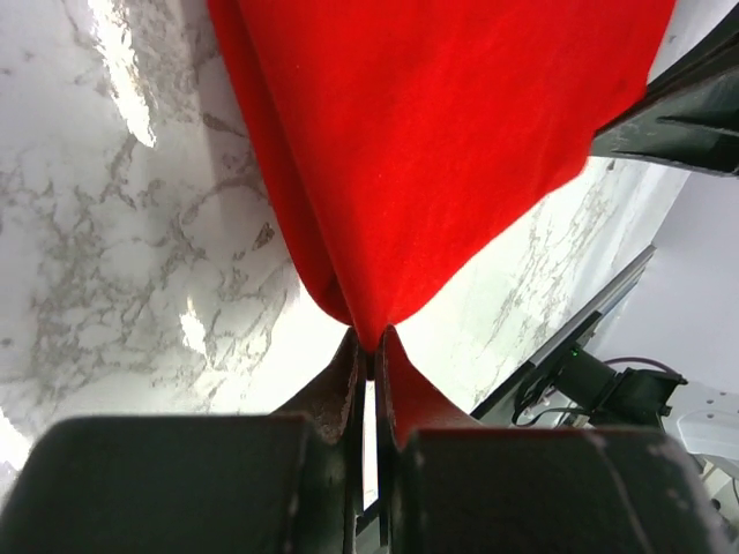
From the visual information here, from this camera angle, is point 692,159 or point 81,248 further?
point 692,159

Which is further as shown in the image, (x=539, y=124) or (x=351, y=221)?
(x=539, y=124)

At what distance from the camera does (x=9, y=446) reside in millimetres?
110

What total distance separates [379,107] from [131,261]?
75 mm

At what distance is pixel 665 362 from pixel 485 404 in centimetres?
54.2

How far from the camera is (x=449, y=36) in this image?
132 millimetres

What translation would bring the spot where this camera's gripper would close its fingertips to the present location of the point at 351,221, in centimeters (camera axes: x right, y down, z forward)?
(-0.6, -3.6, -1.6)

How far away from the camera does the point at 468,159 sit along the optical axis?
0.17 metres

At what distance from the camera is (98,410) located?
0.403 ft

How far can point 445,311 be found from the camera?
255 mm

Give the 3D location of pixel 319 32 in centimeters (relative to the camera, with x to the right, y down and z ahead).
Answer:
(-1.3, -5.6, 10.2)

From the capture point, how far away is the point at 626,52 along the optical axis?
22.3cm

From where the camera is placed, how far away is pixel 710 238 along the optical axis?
676 millimetres

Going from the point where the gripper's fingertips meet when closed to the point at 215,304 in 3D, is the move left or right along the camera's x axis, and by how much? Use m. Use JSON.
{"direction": "left", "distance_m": 0.046}

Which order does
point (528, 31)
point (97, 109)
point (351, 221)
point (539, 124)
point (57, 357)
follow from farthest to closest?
point (539, 124) → point (528, 31) → point (351, 221) → point (57, 357) → point (97, 109)

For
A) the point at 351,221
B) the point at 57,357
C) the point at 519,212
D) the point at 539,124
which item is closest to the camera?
the point at 57,357

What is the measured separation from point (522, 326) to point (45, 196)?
1.202 ft

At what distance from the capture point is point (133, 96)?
8.9 centimetres

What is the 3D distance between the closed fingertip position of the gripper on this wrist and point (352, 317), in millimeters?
14

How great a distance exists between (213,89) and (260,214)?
1.44 inches

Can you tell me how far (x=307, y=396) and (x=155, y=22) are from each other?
0.254 ft

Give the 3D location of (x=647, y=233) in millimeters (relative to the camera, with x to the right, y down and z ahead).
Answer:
(369, -61, 611)

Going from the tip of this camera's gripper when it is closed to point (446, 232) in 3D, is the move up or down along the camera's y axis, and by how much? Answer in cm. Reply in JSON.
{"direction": "up", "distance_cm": 3.7}

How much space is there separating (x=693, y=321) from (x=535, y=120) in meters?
0.73

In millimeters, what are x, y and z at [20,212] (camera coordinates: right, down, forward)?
(-68, -13, 86)

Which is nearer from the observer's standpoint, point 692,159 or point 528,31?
point 528,31

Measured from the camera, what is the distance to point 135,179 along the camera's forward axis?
98mm
